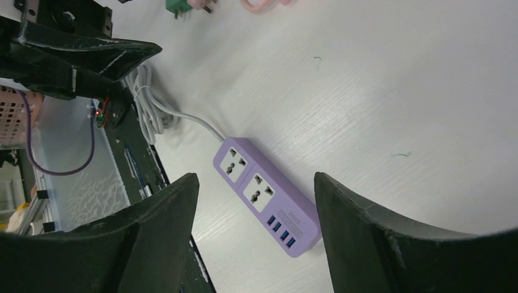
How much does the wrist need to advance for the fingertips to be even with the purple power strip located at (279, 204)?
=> About 50 millimetres
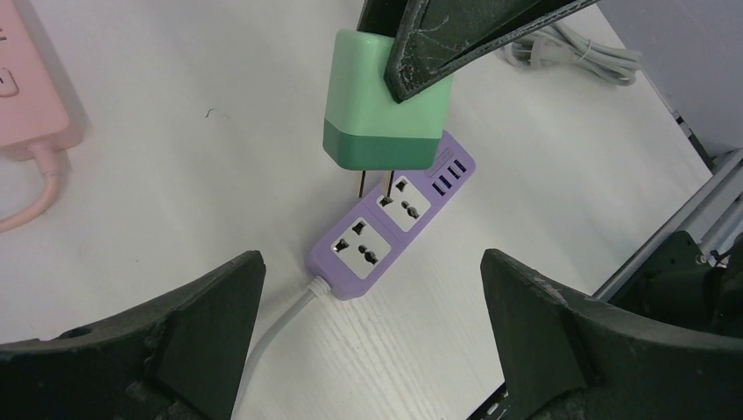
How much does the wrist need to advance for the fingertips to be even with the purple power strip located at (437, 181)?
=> About 131 millimetres
